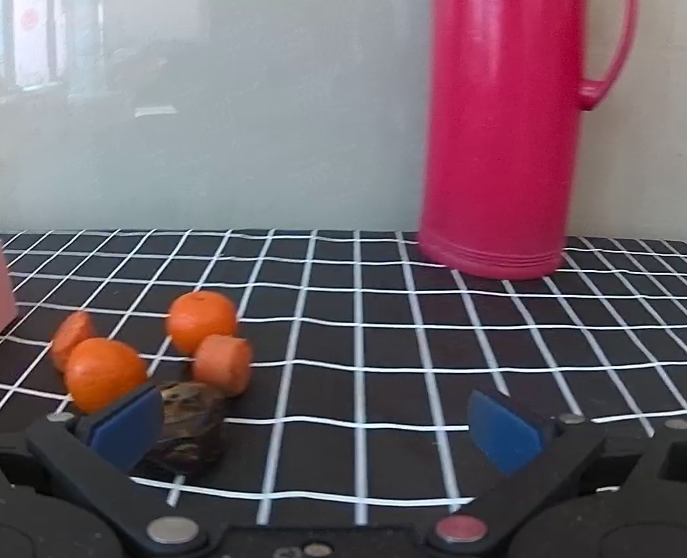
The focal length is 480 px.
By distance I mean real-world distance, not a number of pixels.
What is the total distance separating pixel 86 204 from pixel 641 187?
615 millimetres

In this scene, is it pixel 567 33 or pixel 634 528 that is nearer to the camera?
pixel 634 528

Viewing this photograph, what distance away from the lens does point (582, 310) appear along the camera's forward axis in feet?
1.090

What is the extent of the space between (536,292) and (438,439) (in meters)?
0.184

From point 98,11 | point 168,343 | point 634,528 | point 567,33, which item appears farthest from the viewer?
point 98,11

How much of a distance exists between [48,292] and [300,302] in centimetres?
19.8

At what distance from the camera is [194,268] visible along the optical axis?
377 mm

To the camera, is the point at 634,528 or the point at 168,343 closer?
the point at 634,528

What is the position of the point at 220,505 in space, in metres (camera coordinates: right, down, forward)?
(-0.049, 0.092, 0.178)

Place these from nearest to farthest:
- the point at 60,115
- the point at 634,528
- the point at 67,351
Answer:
the point at 634,528 → the point at 67,351 → the point at 60,115

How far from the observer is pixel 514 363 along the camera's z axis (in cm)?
27.4

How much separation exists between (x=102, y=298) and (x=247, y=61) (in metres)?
0.255

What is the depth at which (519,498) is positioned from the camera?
0.210 ft

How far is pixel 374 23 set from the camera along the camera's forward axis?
410 mm

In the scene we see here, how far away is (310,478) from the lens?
19.5 centimetres

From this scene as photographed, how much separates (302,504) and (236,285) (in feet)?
0.664

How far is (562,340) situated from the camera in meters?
0.296

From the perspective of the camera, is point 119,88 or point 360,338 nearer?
point 360,338

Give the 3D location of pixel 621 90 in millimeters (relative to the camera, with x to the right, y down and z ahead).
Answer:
(292, -195, 423)

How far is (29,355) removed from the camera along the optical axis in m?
0.257

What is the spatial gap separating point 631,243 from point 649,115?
5.61 inches

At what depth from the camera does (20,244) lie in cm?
41.4

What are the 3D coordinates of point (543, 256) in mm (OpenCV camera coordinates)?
(164, -18, 376)
